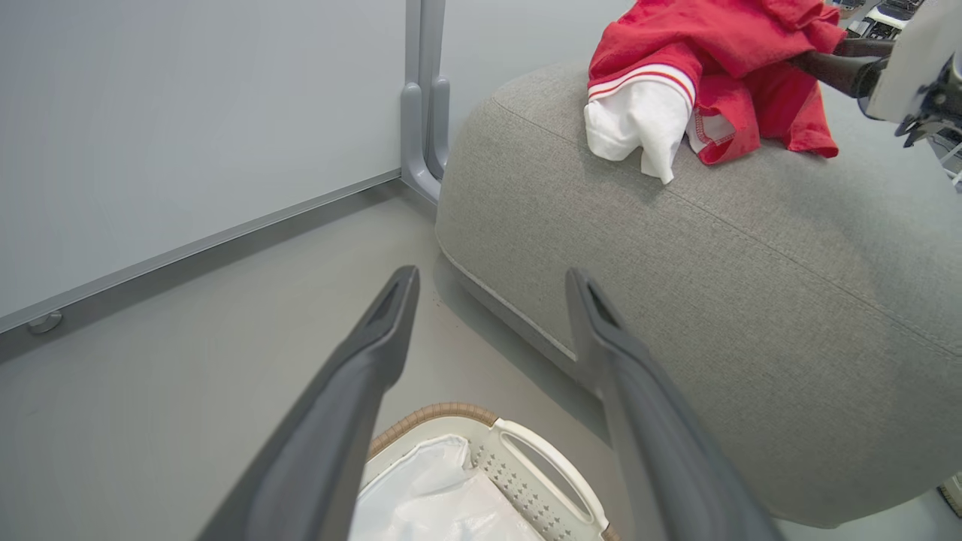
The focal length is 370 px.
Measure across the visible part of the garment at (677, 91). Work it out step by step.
Actual size ~ 20.9 cm
Endpoints: (588, 91), (819, 91)
Size in the image = 819 - 588 = 231 px
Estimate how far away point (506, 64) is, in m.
0.80
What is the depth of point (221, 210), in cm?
54.1
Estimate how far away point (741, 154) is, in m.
0.32
